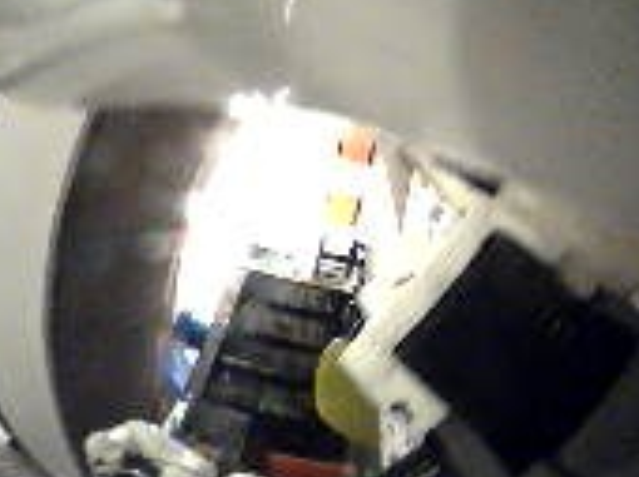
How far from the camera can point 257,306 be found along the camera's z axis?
4015 mm

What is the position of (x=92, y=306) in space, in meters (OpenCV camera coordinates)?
(-1.693, 0.633, 1.862)

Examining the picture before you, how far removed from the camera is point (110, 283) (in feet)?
6.620

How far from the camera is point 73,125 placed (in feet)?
4.117

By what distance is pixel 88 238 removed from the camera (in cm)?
163.5

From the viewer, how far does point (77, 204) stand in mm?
1439

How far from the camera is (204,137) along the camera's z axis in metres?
2.619

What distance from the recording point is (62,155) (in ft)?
4.137

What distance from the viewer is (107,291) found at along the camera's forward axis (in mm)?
1998

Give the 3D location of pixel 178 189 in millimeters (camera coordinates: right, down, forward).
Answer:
(-1337, -405, 2532)

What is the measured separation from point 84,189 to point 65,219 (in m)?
0.224

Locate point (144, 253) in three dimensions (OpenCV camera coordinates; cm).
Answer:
(-152.7, 21.0, 234.6)

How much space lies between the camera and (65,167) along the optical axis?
1.268 m
